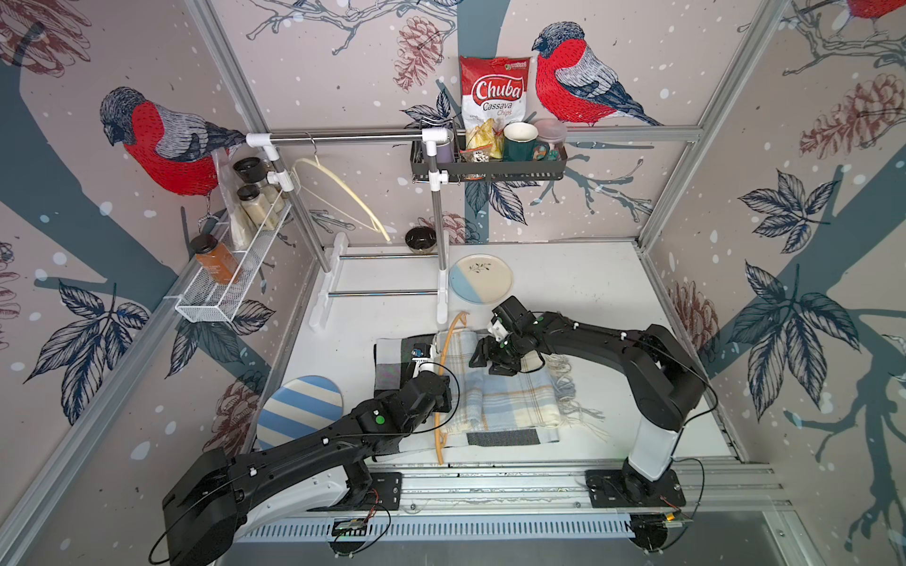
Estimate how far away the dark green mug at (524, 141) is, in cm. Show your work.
Endpoints: (502, 141), (546, 141)
Real size ≈ 10.9 cm
Size in pixels = 546 − 502 = 44 px
Focal length ≈ 340 px
Depth = focal length × real size / size in pixels = 340 × 10.9 / 44 = 84.2 cm
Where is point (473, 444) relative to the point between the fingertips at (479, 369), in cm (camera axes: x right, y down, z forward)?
-1.7, 14.9, -8.9
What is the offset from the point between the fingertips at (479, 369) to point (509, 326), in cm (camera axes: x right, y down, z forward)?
6.2, -12.8, -12.0
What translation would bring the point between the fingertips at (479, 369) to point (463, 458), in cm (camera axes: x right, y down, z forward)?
-4.0, 18.2, -8.8
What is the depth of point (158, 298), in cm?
63.9
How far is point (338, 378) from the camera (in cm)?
92.5
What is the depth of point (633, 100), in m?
0.917
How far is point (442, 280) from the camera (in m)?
1.084
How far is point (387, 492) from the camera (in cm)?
73.9
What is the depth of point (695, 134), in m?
0.941
